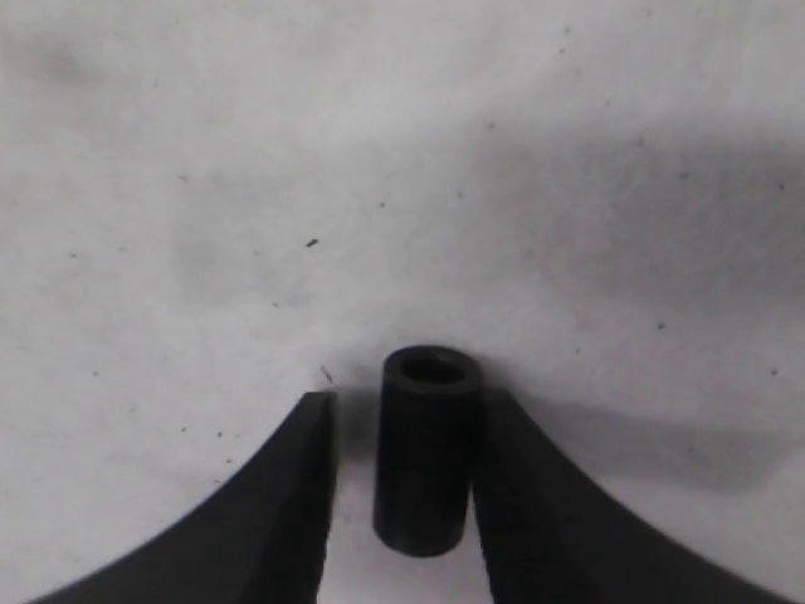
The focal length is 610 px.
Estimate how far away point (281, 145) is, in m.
0.10
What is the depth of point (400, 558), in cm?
12.8
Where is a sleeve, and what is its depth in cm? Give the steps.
Position in the image: (428, 452)
Endpoints: (423, 558), (437, 347)
Size in the image = sqrt((437 - 423)**2 + (558 - 347)**2) = 211 px
Real size ~ 3.7 cm
Distance = focal length * real size / size in the image = 610 * 3.7 / 211 = 10.7 cm
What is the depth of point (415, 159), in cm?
10.2
